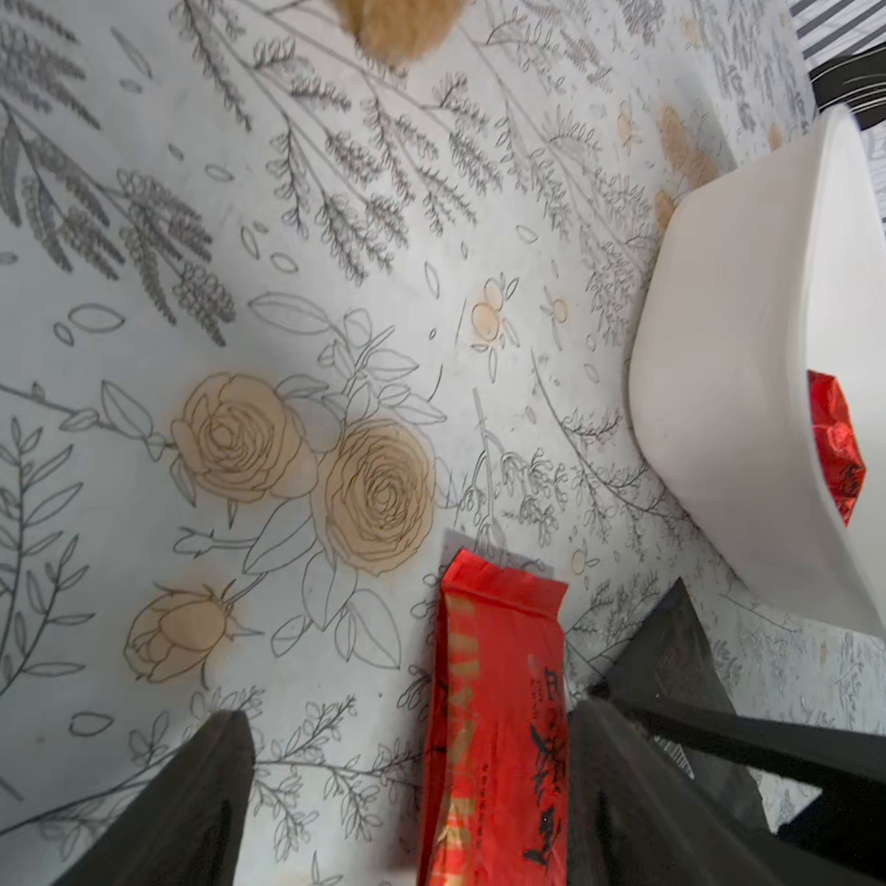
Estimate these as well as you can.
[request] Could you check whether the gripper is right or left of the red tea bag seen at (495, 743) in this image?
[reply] left
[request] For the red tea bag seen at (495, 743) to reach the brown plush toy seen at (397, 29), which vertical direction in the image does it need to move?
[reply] up
